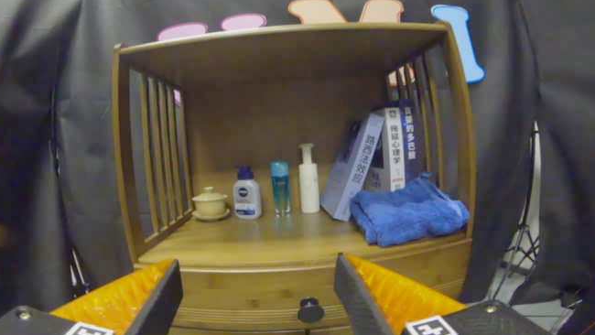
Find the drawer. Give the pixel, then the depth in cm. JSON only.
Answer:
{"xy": [253, 296], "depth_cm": 40.1}

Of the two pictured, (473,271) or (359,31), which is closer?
(359,31)

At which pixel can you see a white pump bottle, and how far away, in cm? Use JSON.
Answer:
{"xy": [308, 179], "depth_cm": 69.3}

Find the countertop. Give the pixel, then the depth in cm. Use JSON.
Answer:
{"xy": [253, 243], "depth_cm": 49.6}

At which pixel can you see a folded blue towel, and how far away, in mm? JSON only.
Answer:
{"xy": [406, 213], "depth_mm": 433}

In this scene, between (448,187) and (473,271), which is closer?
(448,187)

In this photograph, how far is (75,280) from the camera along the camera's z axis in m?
0.64

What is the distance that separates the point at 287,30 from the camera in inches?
15.67

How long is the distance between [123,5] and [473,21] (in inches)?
45.70

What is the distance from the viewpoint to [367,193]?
549 mm

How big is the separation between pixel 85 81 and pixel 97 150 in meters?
0.23

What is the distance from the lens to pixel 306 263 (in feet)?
1.36

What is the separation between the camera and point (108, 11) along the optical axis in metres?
0.65

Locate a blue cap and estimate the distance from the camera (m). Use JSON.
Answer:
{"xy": [245, 174], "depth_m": 0.667}

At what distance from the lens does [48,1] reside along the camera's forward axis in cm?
50.8

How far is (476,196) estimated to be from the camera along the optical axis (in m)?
0.84

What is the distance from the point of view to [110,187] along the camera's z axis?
0.69m

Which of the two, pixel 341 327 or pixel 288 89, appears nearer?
pixel 341 327

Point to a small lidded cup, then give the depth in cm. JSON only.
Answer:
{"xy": [210, 203], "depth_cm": 65.0}

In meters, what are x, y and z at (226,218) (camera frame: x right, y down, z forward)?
(-0.161, 0.136, 0.671)

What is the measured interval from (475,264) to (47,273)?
1.32 metres

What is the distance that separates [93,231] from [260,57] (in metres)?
0.67

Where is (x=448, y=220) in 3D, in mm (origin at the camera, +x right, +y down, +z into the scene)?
(231, 94, 411)
